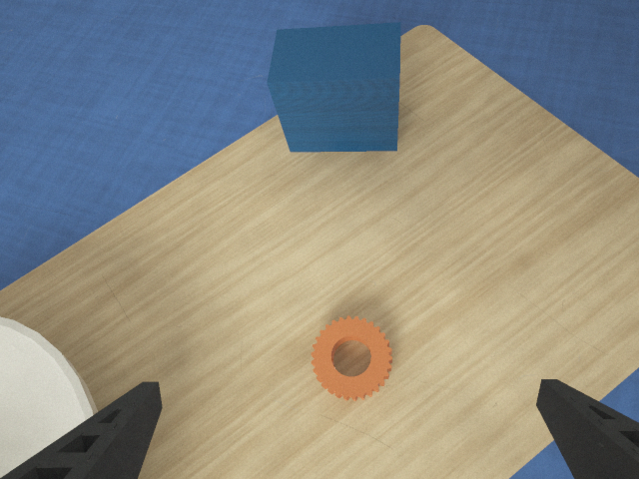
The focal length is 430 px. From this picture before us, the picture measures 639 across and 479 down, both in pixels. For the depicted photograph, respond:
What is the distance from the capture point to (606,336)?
0.169m

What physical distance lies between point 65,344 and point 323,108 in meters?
0.164

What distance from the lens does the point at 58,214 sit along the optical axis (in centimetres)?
23.6

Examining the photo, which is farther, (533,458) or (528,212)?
(528,212)

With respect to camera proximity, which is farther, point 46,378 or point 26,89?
point 26,89

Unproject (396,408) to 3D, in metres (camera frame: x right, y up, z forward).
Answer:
(0.031, -0.067, 0.168)

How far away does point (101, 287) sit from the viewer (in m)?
0.210

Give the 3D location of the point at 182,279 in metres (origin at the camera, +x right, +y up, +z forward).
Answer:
(-0.066, -0.020, 0.206)

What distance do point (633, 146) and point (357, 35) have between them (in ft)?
0.466

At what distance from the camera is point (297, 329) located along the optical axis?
187 mm

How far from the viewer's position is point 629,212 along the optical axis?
189 millimetres

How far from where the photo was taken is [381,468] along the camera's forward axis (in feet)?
0.526

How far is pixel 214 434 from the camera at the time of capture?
174 mm

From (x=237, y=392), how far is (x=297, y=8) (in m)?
0.240

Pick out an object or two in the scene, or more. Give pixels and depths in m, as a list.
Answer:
- block (337, 87): 0.183 m
- gear (334, 341): 0.174 m

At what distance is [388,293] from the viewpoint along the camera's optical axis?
0.618ft

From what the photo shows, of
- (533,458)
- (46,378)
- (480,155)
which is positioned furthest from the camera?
(480,155)

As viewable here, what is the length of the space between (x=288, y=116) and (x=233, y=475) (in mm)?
157
